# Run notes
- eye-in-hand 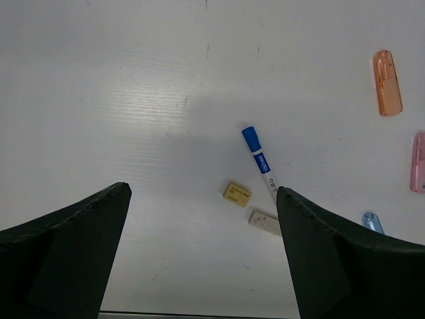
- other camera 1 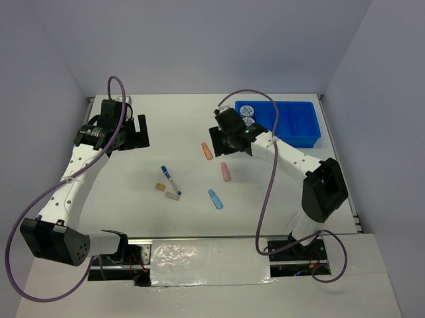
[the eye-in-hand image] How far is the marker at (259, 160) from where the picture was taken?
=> Seen from the camera, the marker at (259, 160) lies at a depth of 35.7 cm.
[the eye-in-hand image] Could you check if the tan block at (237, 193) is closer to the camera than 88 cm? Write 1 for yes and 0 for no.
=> 1
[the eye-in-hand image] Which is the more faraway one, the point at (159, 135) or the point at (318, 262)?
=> From the camera's viewpoint, the farther of the point at (159, 135) and the point at (318, 262) is the point at (159, 135).
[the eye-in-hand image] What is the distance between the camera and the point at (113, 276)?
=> The point at (113, 276) is at a depth of 38.4 cm.
